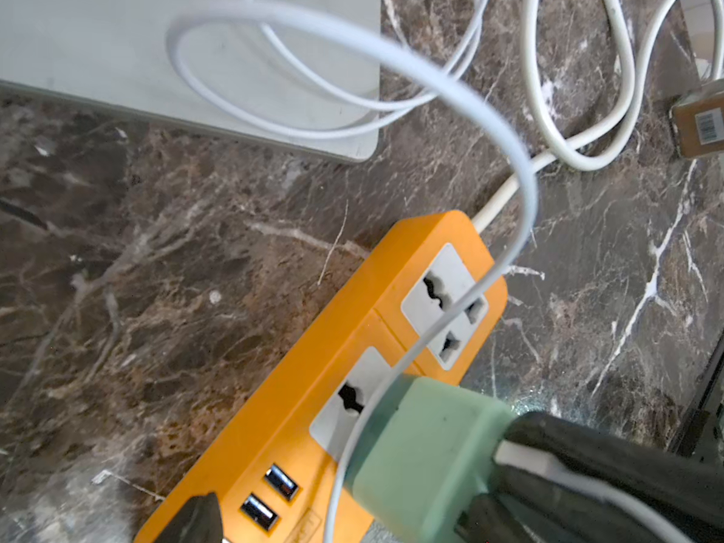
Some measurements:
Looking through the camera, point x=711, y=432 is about 33.4 centimetres away.
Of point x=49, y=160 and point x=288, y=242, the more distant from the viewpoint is point x=288, y=242.
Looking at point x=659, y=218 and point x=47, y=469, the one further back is point x=659, y=218.
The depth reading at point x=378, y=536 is 17.3 centimetres.
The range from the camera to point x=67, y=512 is 11.2 centimetres.
